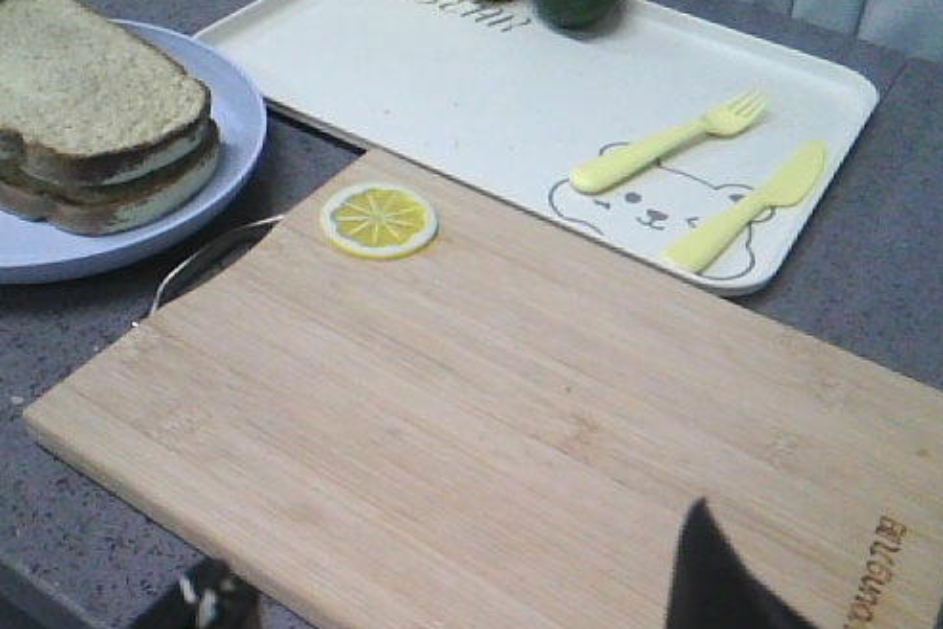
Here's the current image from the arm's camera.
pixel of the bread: x=41, y=69
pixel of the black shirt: no black shirt in view
